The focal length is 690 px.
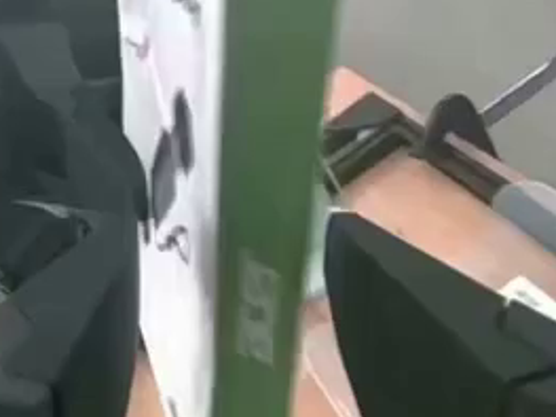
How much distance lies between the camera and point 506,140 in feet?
6.200

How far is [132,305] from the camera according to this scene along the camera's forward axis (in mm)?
93

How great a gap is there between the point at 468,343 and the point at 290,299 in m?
0.035

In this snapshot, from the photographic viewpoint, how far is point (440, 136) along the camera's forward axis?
0.648 m

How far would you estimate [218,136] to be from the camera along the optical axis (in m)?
0.091

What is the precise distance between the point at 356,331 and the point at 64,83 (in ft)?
0.416

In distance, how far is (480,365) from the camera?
70 mm

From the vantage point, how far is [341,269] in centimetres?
10.4

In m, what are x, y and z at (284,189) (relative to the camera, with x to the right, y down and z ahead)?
(0.001, -0.003, 0.095)

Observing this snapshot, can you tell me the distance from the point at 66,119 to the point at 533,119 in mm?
1861

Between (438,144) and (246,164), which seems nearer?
(246,164)

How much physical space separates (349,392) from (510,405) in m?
0.482

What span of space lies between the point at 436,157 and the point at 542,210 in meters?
0.163

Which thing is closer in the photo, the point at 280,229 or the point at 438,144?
the point at 280,229

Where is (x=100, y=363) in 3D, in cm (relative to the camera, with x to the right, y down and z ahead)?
(-1.9, 1.7, 7.4)

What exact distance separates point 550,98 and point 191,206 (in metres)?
1.955

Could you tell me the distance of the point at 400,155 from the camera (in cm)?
68.9

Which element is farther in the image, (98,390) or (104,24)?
(104,24)

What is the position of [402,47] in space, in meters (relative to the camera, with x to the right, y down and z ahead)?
(0.408, -0.541, 2.343)

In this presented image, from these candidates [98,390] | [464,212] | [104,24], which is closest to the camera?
[98,390]

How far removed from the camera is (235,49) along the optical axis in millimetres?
86

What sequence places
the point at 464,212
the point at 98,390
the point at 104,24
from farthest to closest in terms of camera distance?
the point at 464,212 → the point at 104,24 → the point at 98,390

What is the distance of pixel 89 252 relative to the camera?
0.287 feet
